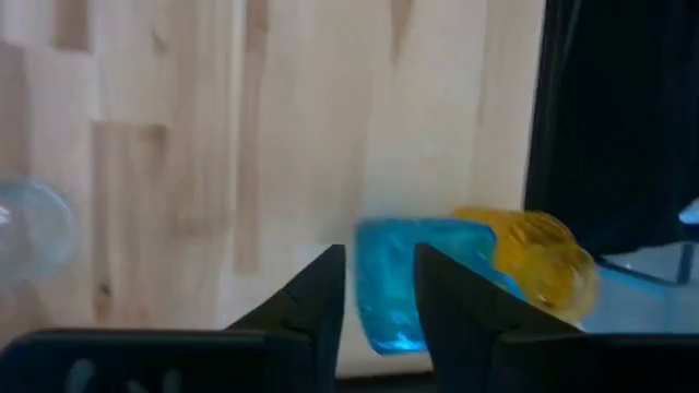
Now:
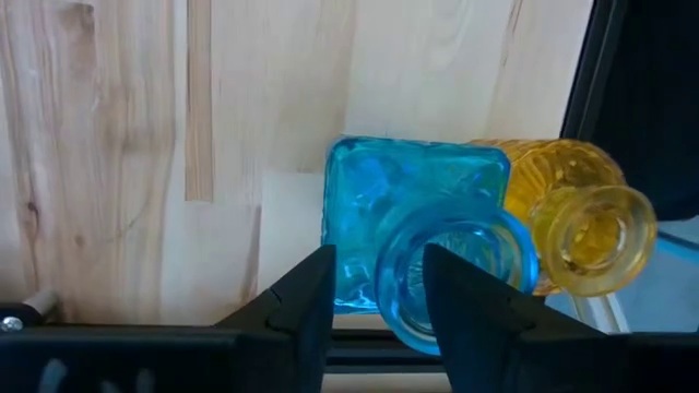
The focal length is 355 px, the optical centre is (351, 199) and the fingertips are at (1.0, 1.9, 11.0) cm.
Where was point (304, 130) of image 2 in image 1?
[329, 212]
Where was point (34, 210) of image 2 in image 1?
[106, 292]
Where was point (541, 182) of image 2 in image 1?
[517, 246]
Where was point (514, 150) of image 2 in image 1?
[494, 221]
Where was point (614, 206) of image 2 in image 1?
[569, 260]
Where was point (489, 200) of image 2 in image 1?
[485, 262]
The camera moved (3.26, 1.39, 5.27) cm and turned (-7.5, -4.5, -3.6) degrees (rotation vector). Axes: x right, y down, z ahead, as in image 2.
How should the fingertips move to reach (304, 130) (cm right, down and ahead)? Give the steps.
In image 1: (329, 212)
Lens distortion: small
With the camera's turn undone = (329, 212) rotated by (7.5, 4.5, 3.6) degrees = (358, 165)
Disparity in x = 358 - 304 = 54 px
Pixels from centre = 358 - 351 = 7 px
Depth = (focal length * move right - pixels from centre * move ahead) / disparity = (355 * 3.26 - 7 * 5.27) / 54 = (1157.3 - 36.89) / 54 = 1120.41 / 54 = 20.7 cm
Right of the camera = (x - centre x) * depth / focal length = (304 - 351) * 20.7 / 355 = -2.7 cm
Down from the camera = (y - centre y) * depth / focal length = (130 - 199) * 20.7 / 355 = -4.0 cm
Offset = (right, down, depth) - fingertips = (-2.7, -4.0, 20.7) - (1.0, 1.9, 11.0) = (-3.7, -5.9, 9.7) cm
Would closing now pinch that exact spot? no
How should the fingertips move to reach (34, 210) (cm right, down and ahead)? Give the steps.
In image 1: (106, 292)
Lens distortion: small
With the camera's turn undone = (106, 292) rotated by (7.5, 4.5, 3.6) degrees = (146, 227)
Disparity in x = 146 - 34 = 112 px
Pixels from centre = 146 - 351 = -205 px
Depth = (focal length * move right - pixels from centre * move ahead) / disparity = (355 * 3.26 - (-205) * 5.27) / 112 = (1157.3 - (-1080.35)) / 112 = 2237.65 / 112 = 20.0 cm
Right of the camera ≈ -18.1 cm
Down from the camera ≈ 0.6 cm
Offset = (right, down, depth) - fingertips = (-18.1, 0.6, 20.0) - (1.0, 1.9, 11.0) = (-19.1, -1.3, 9.0) cm
Would closing now pinch that exact spot? no
